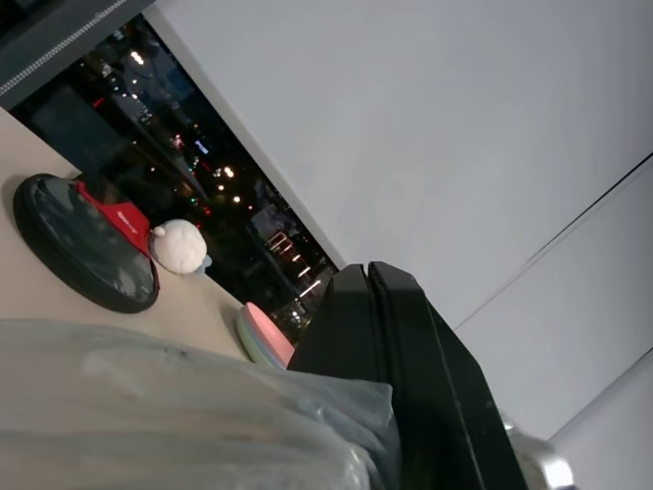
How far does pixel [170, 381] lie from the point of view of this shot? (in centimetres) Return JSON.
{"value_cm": 7.4}
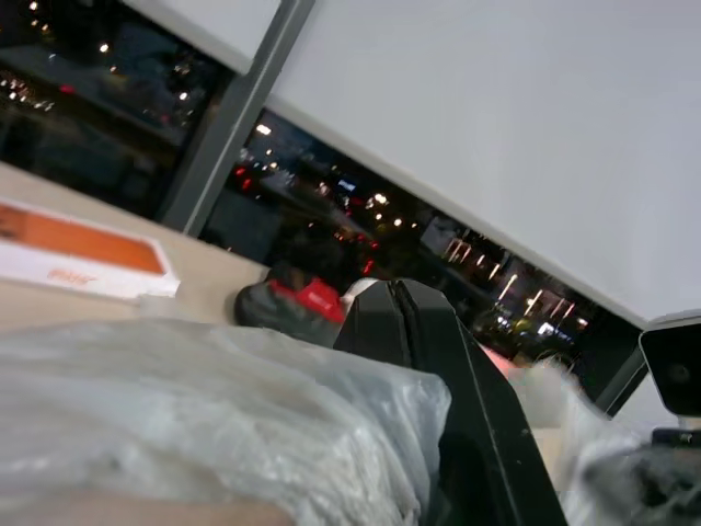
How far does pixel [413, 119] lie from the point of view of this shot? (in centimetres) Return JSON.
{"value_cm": 88.1}
